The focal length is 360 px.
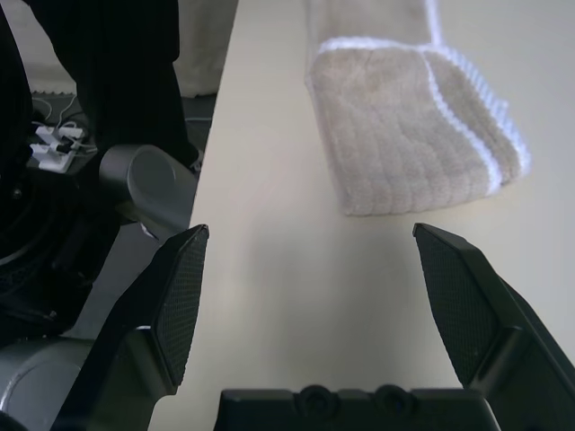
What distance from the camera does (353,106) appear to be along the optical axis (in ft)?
0.923

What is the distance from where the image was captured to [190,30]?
1.087 meters

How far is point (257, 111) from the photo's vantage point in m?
0.288

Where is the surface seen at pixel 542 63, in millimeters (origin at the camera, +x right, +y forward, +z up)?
(234, 315, 137)

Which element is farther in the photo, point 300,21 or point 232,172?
point 300,21

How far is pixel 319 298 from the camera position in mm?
207

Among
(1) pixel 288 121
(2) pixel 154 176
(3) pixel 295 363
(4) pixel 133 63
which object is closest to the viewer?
(3) pixel 295 363

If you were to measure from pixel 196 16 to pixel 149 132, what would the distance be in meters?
0.464

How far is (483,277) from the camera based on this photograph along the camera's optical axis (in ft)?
0.292

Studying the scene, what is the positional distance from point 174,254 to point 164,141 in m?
0.857

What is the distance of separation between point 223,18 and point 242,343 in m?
1.109

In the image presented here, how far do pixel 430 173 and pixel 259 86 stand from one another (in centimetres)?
16.1

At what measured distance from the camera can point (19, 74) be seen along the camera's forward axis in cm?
26.5

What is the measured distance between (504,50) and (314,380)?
13.24 inches

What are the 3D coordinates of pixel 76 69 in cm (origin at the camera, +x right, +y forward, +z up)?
(-37.2, 63.3, 26.4)

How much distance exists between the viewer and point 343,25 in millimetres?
335

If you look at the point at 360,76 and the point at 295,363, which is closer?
the point at 295,363

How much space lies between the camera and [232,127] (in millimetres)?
277

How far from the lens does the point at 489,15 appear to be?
35.5 centimetres

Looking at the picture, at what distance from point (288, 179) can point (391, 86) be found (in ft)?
0.390

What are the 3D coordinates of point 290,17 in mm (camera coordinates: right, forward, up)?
(8, 354, 200)

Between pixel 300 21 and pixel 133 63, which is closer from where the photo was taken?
pixel 300 21

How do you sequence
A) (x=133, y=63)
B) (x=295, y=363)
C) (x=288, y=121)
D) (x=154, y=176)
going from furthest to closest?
(x=133, y=63) → (x=154, y=176) → (x=288, y=121) → (x=295, y=363)
